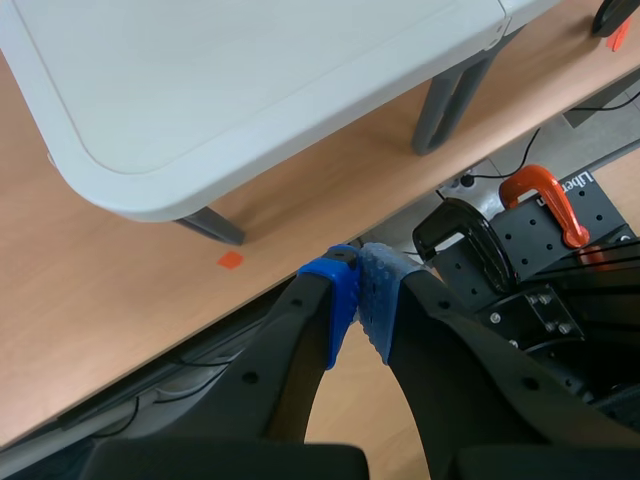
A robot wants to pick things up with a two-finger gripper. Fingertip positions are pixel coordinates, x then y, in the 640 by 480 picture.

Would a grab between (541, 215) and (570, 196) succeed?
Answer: Yes

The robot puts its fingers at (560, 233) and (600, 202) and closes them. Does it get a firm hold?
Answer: No

